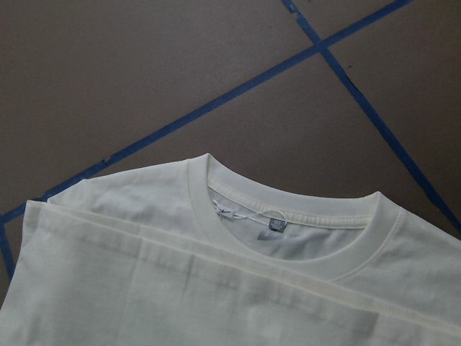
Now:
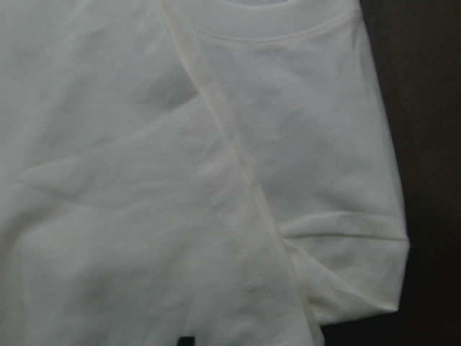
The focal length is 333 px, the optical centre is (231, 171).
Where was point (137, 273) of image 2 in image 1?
out of view
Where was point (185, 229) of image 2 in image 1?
out of view
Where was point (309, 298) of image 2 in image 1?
out of view
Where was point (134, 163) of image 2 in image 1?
out of view
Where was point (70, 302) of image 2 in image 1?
out of view
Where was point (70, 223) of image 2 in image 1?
out of view
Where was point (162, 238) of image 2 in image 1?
out of view
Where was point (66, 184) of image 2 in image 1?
out of view
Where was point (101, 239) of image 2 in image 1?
out of view
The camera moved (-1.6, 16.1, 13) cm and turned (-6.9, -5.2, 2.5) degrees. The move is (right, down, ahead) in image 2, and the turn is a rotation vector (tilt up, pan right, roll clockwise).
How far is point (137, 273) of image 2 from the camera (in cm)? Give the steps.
In image 1: out of view, so can't triangulate
Depth by eye ≈ 17.5 cm
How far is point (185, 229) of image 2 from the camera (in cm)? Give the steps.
In image 1: out of view, so can't triangulate
Depth by eye ≈ 17.4 cm
